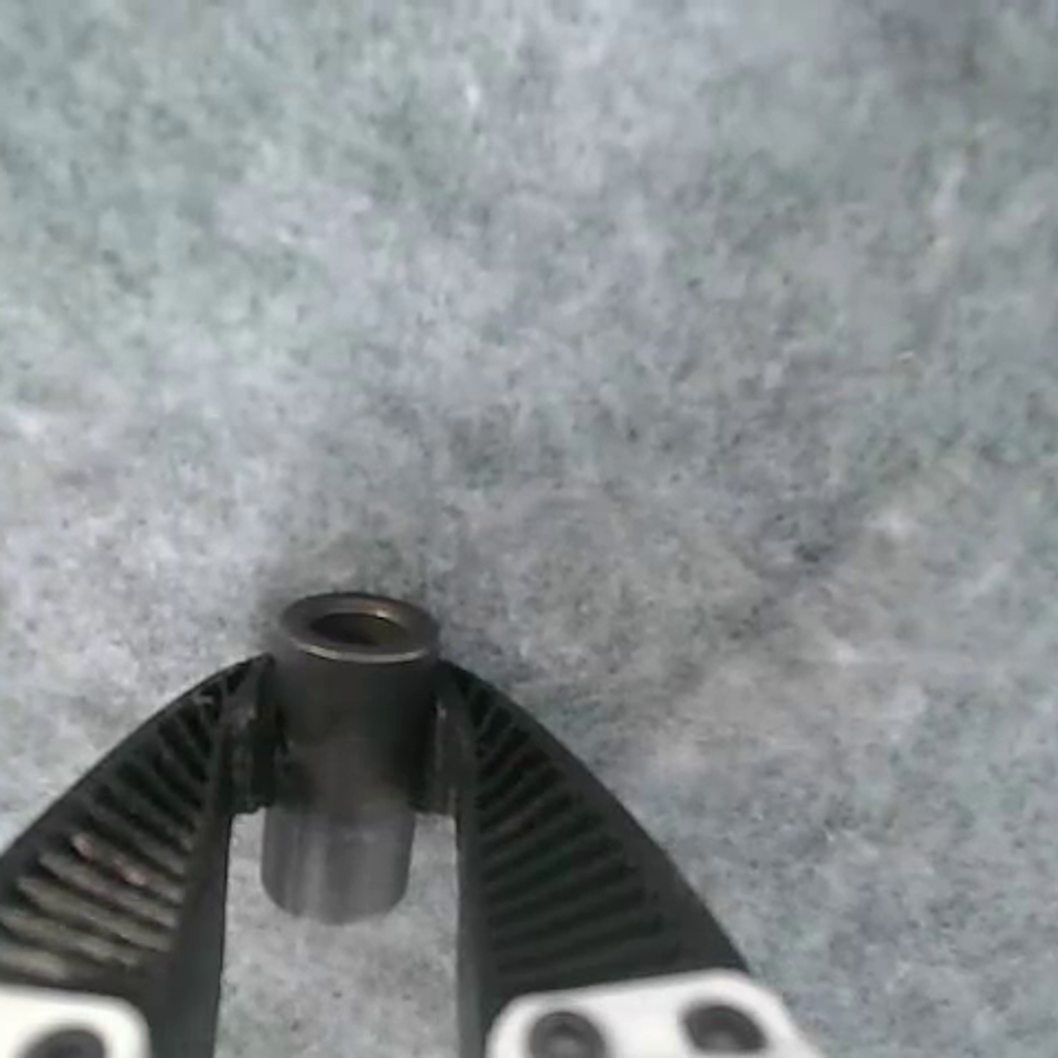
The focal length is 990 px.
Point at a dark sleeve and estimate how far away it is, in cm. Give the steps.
Location: (342, 792)
Edge pixels: (350, 594), (350, 922)
Span in pixels = 922 - 594 = 328 px
Physical span ~ 3.9 cm
Distance = focal length * physical span / span in pixels = 990 * 3.9 / 328 = 11.8 cm
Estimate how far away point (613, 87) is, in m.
0.100
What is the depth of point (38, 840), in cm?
9.0
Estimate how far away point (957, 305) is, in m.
0.107
